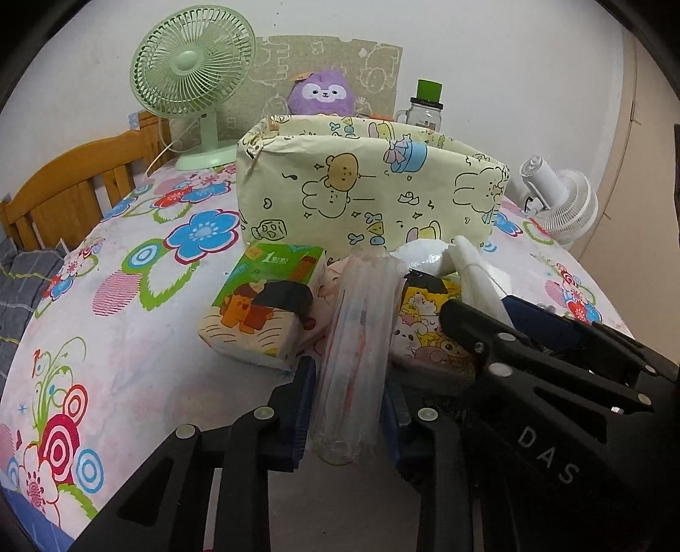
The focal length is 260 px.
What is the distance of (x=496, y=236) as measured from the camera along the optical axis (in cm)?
27.3

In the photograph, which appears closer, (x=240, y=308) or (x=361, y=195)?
(x=240, y=308)

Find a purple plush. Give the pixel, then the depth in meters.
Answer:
(320, 96), 0.405 meters

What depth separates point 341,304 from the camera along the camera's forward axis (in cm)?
12.0

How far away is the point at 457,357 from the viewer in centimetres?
11.8

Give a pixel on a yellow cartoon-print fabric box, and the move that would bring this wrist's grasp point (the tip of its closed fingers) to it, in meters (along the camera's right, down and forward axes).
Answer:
(369, 191), offset (0.017, -0.101, 0.025)

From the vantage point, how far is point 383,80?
46.3cm

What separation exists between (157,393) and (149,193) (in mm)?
363

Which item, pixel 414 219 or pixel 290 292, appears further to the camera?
pixel 414 219

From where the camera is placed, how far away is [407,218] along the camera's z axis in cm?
17.5

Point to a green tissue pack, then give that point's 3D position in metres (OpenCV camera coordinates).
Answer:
(263, 310), at (-0.039, 0.007, 0.125)

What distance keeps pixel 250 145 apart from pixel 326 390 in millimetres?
129

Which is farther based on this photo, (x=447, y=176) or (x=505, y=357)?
(x=447, y=176)

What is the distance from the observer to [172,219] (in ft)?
0.819

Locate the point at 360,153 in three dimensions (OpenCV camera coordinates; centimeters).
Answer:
(1.0, -8.2, 13.5)

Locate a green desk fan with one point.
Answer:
(191,72)

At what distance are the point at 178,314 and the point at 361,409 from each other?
0.461ft

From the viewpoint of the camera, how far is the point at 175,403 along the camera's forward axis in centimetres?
11.2

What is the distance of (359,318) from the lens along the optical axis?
11.4 cm

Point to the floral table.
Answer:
(106, 340)

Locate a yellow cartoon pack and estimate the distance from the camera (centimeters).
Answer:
(425,323), 13.3 centimeters

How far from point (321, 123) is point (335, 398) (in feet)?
0.875

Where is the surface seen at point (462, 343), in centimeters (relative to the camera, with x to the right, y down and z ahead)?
(5.1, 2.0, 10.2)
